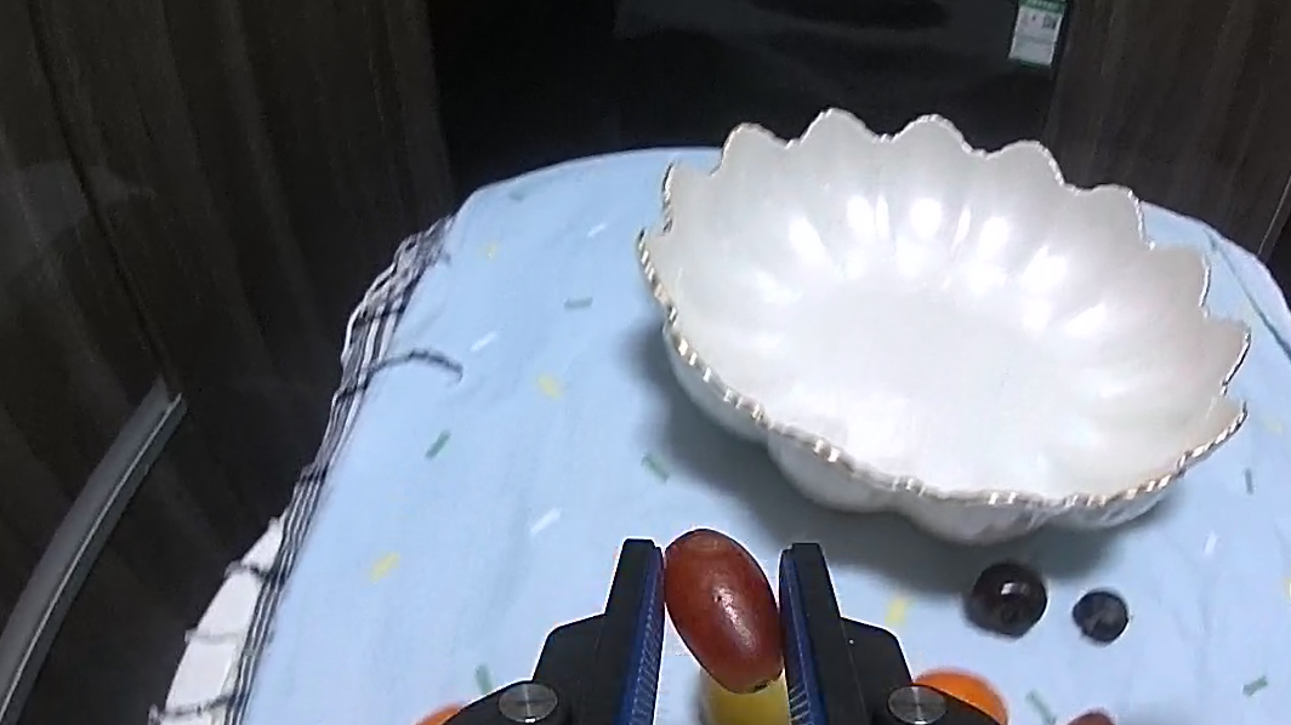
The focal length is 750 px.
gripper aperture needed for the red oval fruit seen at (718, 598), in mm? 16
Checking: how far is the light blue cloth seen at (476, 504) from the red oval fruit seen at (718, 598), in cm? 19.2
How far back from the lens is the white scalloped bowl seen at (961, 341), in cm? 35.6
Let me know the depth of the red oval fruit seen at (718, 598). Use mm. 110
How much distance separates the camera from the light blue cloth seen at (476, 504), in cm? 27.6
